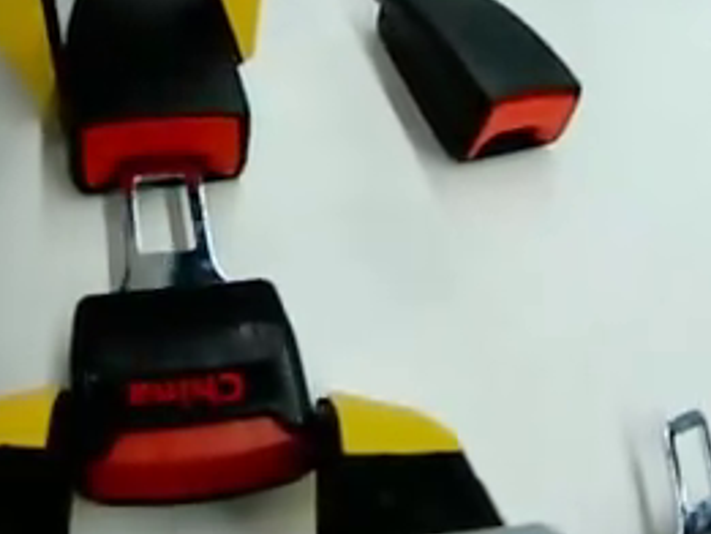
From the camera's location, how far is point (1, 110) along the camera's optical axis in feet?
0.498

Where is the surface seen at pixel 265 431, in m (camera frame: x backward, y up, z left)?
(-0.111, -0.033, 0.016)

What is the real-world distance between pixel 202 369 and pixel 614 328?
0.132m

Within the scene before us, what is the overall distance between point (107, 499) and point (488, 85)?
0.151 m

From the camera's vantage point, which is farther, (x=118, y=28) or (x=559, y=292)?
(x=559, y=292)

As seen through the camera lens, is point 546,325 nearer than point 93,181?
No

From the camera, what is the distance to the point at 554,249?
0.184 m

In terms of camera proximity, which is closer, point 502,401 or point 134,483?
point 134,483

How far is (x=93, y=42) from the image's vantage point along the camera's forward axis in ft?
0.468

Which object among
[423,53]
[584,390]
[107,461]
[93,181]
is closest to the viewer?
[107,461]

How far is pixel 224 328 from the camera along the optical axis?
0.119m

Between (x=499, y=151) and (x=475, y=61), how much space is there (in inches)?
1.31

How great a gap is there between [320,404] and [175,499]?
35 millimetres

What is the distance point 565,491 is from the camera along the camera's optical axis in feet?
0.480

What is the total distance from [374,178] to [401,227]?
0.061ft

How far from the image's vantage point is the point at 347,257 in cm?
16.2

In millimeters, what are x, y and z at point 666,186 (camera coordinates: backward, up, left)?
(-218, 25, -134)

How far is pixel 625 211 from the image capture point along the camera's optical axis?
0.666ft

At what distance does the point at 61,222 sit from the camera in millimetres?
141

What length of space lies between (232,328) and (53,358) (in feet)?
0.155

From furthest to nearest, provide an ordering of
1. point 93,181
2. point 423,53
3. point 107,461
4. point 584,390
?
1. point 423,53
2. point 584,390
3. point 93,181
4. point 107,461

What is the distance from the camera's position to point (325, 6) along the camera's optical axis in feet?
0.709

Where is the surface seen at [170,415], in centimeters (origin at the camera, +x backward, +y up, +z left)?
(-10.5, -3.0, 3.4)
